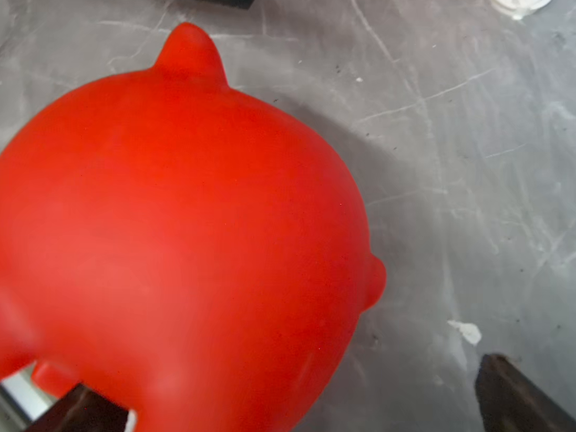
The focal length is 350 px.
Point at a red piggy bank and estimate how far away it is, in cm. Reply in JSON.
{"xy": [176, 269], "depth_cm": 7.2}
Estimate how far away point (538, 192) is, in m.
0.168
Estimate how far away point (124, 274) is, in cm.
7.0
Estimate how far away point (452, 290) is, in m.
0.158
